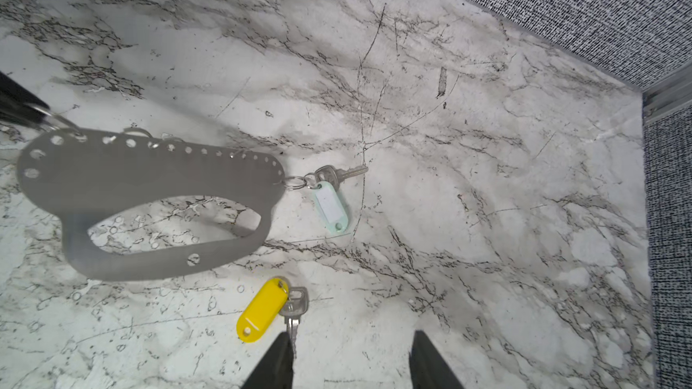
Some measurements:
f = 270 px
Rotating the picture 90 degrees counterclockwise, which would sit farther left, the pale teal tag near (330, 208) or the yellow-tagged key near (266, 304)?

the pale teal tag

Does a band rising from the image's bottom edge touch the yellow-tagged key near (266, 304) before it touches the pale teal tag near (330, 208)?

yes

